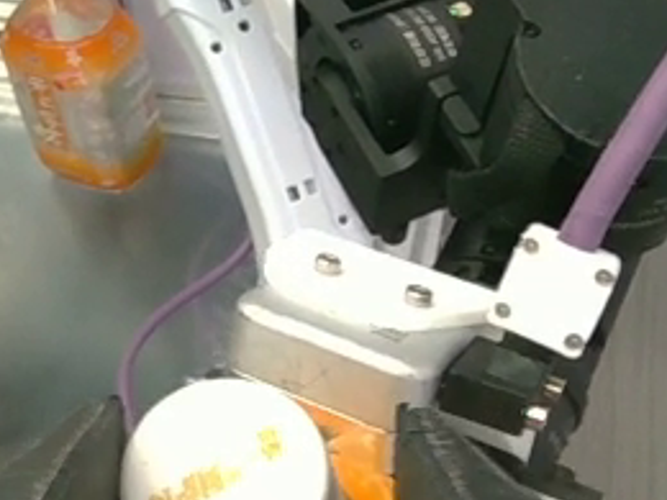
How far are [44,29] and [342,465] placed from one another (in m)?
0.610

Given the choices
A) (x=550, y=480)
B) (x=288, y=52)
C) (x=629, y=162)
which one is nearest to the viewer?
(x=629, y=162)

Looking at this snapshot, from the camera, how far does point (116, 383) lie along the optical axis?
2.312 feet

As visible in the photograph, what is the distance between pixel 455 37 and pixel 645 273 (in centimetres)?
48.1

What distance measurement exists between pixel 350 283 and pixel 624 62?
89 millimetres

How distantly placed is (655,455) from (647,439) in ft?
0.038

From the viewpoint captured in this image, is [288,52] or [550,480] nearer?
[550,480]

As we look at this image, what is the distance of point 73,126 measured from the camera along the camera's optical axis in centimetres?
76.0

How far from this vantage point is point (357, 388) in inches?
7.22

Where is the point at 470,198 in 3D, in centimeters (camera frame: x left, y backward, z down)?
(-3.6, -27.4, -1.4)

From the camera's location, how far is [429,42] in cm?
32.1

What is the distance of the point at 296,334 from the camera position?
7.33 inches

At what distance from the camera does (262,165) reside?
0.533 meters

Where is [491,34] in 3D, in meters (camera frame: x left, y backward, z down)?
(-0.040, -0.262, -0.055)

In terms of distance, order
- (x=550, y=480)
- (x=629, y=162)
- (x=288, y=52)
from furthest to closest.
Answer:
(x=288, y=52) → (x=550, y=480) → (x=629, y=162)

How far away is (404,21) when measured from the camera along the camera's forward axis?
1.074 feet

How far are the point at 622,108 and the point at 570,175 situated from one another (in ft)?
0.062

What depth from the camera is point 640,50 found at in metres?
0.239

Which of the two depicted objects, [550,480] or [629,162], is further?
[550,480]

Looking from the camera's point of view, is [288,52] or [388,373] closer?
[388,373]

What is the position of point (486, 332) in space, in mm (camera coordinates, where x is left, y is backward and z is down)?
(-29, -194, 16)

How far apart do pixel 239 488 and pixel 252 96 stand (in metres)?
0.407

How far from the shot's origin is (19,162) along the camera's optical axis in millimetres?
851
